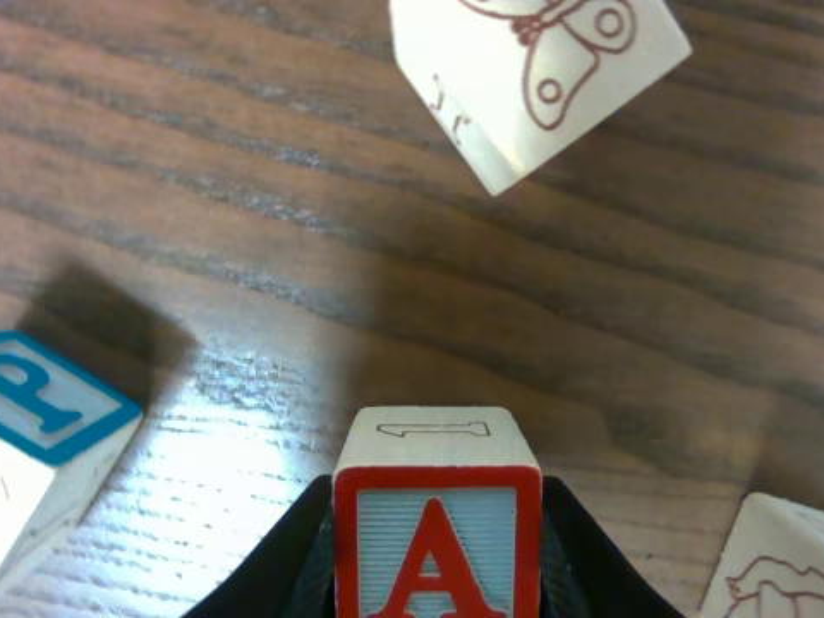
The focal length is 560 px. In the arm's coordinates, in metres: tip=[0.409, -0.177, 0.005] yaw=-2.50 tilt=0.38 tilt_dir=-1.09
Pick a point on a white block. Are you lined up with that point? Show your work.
White block: at (809, 565)
Where the gripper would land: (428, 506)
Error right in the image ≈ 0.063 m
Error up in the image ≈ -0.008 m
Image right, in the arm's axes = (cos(yaw), sin(yaw)) = (cos(-2.50), sin(-2.50)) = (-0.801, -0.598)
Image up, in the arm's axes = (-sin(yaw), cos(yaw)) = (0.598, -0.801)
Move = error right × image right + error up × image up = 0.063 × (-0.801, -0.598) + (-0.008) × (0.598, -0.801) = (-0.055, -0.031) m
New position = tip + move = (0.409, -0.177) + (-0.055, -0.031) = (0.354, -0.208) m
Length of the move = √((-0.055)² + (-0.031)²) = 0.063 m
Lined up (within 0.02 m)? 0.063 ≥ 0.02, so no
